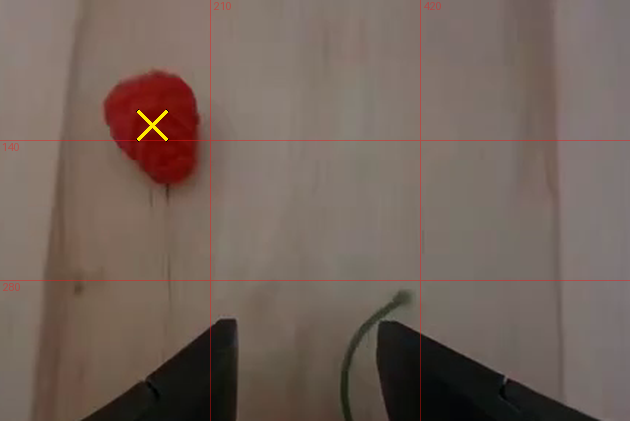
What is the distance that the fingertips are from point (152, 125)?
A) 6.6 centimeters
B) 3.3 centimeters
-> A)
